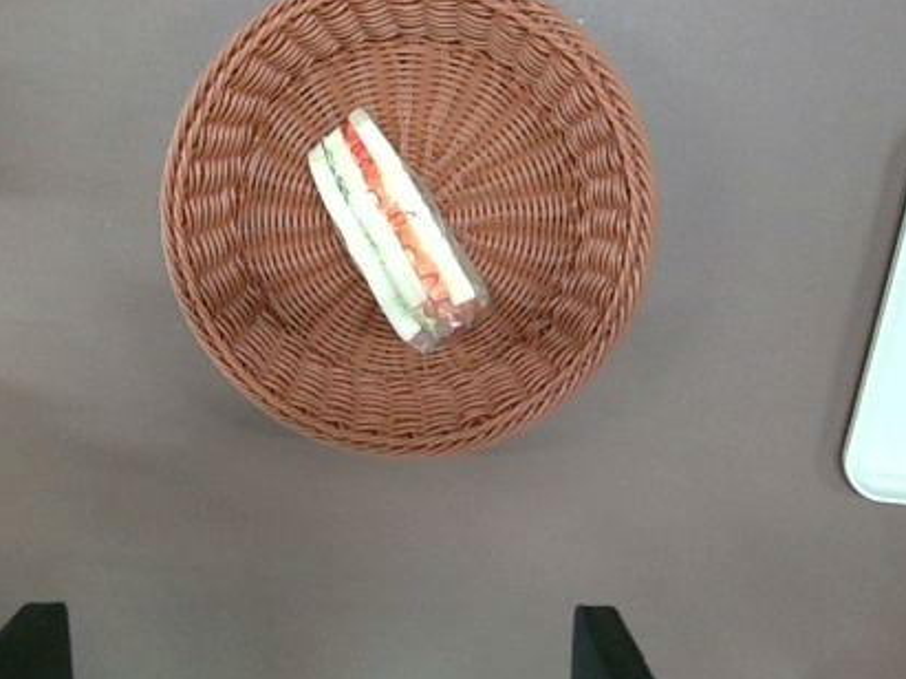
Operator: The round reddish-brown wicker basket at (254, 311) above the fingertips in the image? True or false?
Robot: True.
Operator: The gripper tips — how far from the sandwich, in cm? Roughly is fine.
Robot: Roughly 32 cm.
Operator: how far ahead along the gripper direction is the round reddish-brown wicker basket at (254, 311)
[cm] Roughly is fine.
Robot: Roughly 41 cm.
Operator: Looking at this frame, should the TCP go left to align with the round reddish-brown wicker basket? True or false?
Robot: True.
